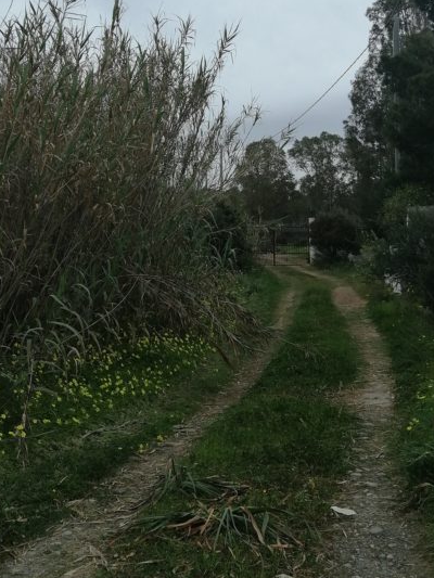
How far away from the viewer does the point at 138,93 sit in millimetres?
7129

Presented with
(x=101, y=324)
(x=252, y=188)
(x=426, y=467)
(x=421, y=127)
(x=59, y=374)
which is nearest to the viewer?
(x=426, y=467)

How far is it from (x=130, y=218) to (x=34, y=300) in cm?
163

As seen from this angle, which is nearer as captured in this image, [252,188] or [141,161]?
[141,161]

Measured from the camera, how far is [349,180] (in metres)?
34.8

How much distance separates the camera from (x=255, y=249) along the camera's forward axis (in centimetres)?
1171

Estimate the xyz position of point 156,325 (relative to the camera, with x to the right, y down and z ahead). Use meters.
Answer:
(-0.56, 0.33, 7.26)

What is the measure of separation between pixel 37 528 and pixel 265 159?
19.1 ft

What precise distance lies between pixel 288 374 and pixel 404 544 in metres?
3.60

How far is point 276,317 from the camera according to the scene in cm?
1156

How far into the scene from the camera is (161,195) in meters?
7.34

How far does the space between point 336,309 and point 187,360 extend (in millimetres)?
5961

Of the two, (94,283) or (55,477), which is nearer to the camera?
(55,477)

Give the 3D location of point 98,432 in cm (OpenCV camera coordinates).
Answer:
(-75, 89, 499)

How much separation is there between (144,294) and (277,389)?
1435 mm

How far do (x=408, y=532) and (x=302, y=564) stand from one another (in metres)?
0.61

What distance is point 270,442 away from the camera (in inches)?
187

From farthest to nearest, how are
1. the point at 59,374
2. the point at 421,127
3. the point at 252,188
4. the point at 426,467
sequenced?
the point at 421,127, the point at 252,188, the point at 59,374, the point at 426,467

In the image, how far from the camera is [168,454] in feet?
16.0

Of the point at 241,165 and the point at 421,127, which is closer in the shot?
the point at 241,165

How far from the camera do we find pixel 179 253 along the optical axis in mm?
7587

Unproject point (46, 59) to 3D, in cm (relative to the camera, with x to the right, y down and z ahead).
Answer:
(-145, -194, 632)

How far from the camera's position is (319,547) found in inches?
138
